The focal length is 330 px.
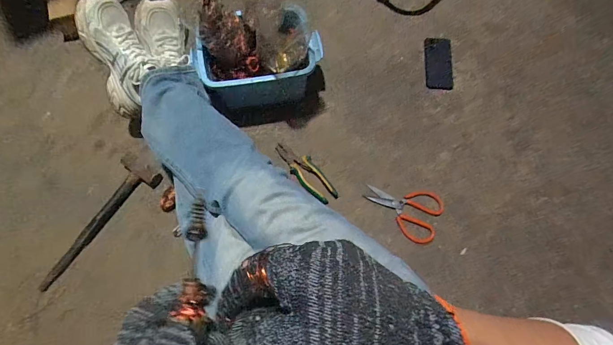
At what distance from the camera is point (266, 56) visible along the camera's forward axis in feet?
2.464

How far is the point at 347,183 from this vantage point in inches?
31.96

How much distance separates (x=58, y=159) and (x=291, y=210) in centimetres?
68.0

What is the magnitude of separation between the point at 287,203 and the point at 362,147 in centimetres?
38.0

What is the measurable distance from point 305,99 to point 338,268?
0.701m

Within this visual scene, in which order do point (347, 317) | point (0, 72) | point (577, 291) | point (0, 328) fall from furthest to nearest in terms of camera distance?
point (0, 72), point (0, 328), point (577, 291), point (347, 317)

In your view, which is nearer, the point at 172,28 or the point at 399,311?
the point at 399,311

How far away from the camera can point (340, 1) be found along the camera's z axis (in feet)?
2.983

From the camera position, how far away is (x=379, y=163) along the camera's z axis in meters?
0.818

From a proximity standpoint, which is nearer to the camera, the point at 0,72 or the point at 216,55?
the point at 216,55

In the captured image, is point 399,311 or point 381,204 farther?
point 381,204

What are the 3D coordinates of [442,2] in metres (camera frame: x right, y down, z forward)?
(0.398, -0.499, 0.958)

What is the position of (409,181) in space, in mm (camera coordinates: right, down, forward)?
(260, 23, 824)

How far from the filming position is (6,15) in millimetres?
881

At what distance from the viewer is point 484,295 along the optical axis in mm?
728

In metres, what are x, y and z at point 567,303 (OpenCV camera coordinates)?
(0.530, 0.265, 0.662)

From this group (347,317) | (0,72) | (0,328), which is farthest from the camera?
(0,72)

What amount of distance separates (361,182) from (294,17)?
0.410 metres

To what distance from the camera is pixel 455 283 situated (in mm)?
745

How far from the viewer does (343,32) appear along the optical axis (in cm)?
91.3

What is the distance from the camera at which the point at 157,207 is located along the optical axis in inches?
31.34

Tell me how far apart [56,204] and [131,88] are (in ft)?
1.158
